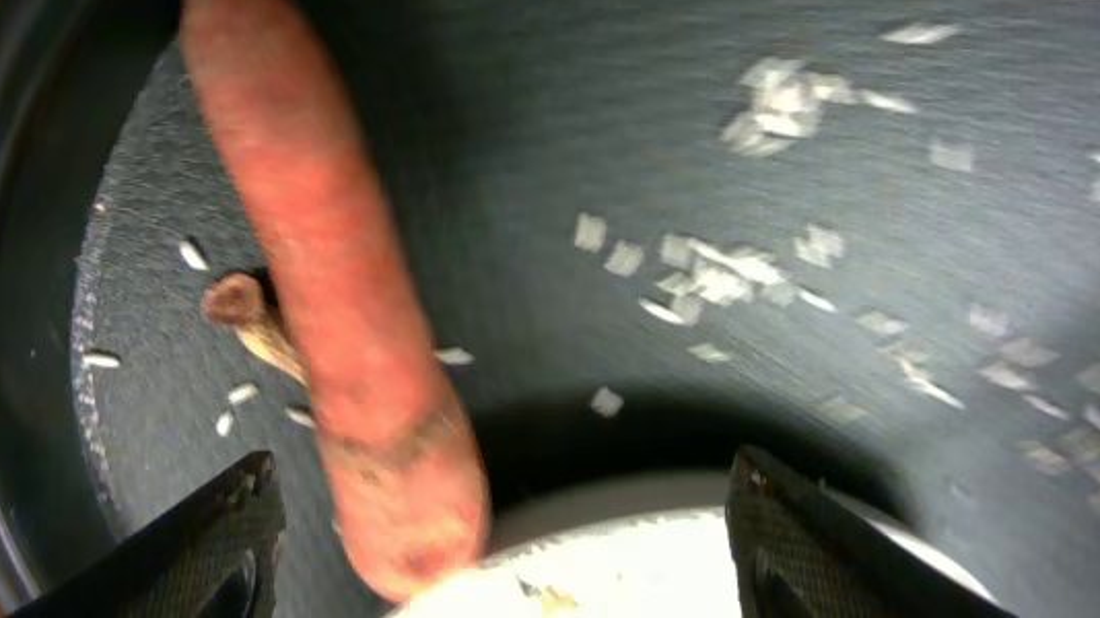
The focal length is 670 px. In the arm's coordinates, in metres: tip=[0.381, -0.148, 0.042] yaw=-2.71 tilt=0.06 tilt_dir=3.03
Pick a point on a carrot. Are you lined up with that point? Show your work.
Carrot: at (396, 441)
Going straight down, the gripper lands at: (495, 314)
Gap right in the picture ≈ -0.018 m
Gap up in the picture ≈ -0.012 m
Picture right, in the arm's axes = (cos(yaw), sin(yaw)) = (cos(-2.71), sin(-2.71)) = (-0.908, -0.418)
Picture up, in the arm's axes = (-sin(yaw), cos(yaw)) = (0.418, -0.908)
Move = gap right × picture right + gap up × picture up = -0.018 × (-0.908, -0.418) + (-0.012) × (0.418, -0.908) = (0.011, 0.018) m
New position = tip + move = (0.381, -0.148) + (0.011, 0.018) = (0.392, -0.130) m
Length of the move = √(0.011² + 0.018²) = 0.021 m
Lined up (within 0.02 m)? 0.021 ≥ 0.02, so no
